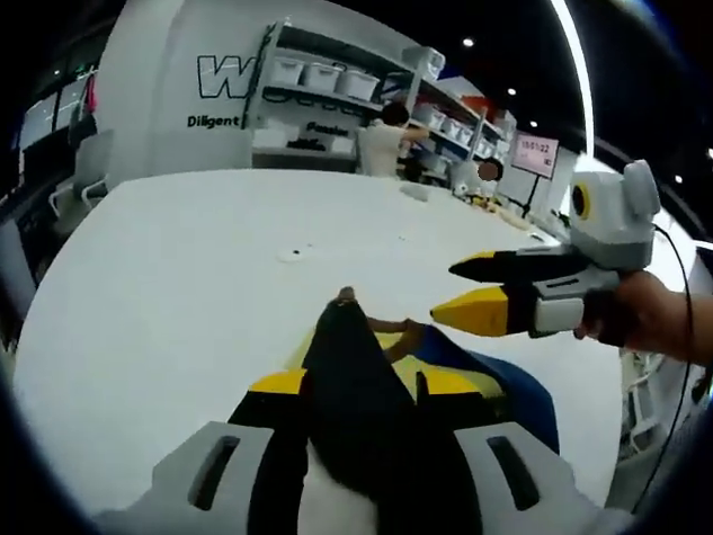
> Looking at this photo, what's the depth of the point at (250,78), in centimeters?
157.7 cm or so.
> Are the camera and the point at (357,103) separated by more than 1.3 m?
yes
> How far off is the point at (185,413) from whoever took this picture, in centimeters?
12.0 cm.
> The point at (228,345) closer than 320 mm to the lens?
yes
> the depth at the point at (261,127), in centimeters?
165.2 cm or so.
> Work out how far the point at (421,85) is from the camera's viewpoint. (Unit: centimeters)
Around 214.0 cm.
